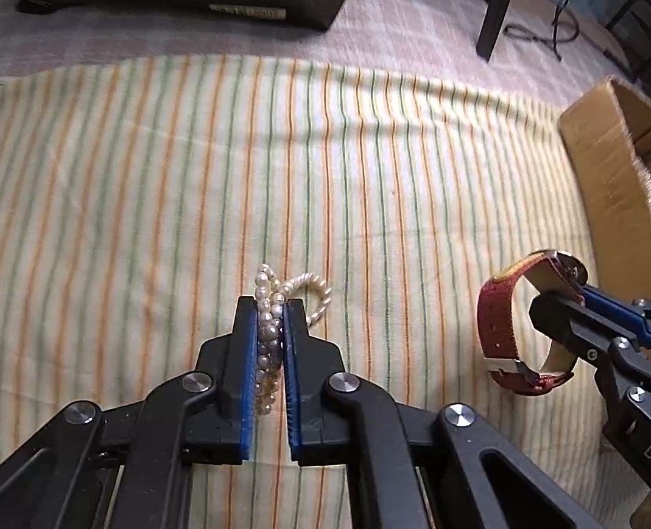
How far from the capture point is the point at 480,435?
2.65 inches

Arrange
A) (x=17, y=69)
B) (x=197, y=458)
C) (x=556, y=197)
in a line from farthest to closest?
(x=556, y=197) → (x=17, y=69) → (x=197, y=458)

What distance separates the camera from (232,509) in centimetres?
12.7

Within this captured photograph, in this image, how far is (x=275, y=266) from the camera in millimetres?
157

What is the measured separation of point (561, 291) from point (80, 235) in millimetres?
207

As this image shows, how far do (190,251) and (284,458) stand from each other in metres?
0.095

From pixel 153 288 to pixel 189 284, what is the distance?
0.015 meters

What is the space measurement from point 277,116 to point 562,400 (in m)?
0.232

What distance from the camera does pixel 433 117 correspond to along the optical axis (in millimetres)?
205

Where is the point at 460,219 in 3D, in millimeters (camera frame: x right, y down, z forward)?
(73, -22, 192)

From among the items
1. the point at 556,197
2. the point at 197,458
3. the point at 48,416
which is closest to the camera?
the point at 197,458

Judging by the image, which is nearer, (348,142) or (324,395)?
(324,395)

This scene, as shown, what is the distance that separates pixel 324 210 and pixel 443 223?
6.5 cm

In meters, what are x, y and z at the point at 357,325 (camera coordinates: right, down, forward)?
(0.014, 0.027, 0.161)

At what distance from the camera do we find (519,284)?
195mm

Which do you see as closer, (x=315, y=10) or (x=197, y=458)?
(x=197, y=458)

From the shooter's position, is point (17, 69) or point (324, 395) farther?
point (17, 69)

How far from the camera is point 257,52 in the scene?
18.6cm

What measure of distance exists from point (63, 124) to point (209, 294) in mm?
110

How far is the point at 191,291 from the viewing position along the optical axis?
0.472 feet

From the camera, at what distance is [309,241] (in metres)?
0.164

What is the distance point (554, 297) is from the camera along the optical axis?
14.0 centimetres

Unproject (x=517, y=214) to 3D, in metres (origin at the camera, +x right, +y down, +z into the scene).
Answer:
(0.118, -0.026, 0.207)
